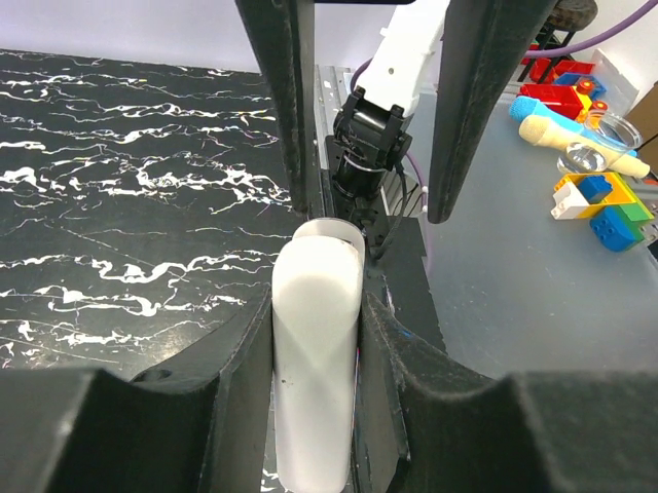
> Please estimate how far the stapler at (315, 349) lies from the surface at (462, 38). (in centimetres) Digits only.
10.0
> camera to the stapler at (315, 349) distance pls
(in centimetres) Digits only.
12.8
> How far does the surface at (586, 367) sit from the surface at (75, 16)? (in centimetres) Digits only.
85.9
> Which one is closer up, the surface at (31, 269) or the surface at (421, 461)?
surface at (421, 461)
> Determine whether the surface at (75, 16) is positioned at a distance of less than 80cm from the camera. (yes/no)
Yes.
